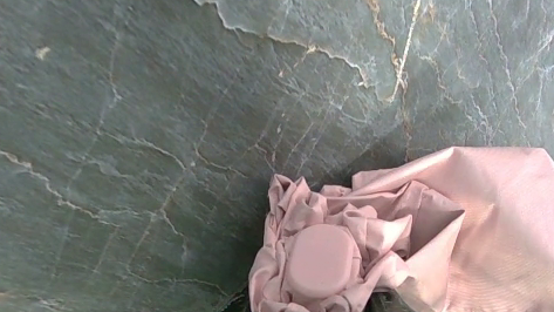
Looking at the gripper, is the pink fabric @ (x=472, y=230) off to its left or its right?
Answer: right
Do you know how far the fingertips are from the round pink cap @ (x=319, y=265)? In inches, please.
Answer: 1.6
What's the depth to the pink fabric @ (x=472, y=230)? In inches, please.
Answer: 5.3
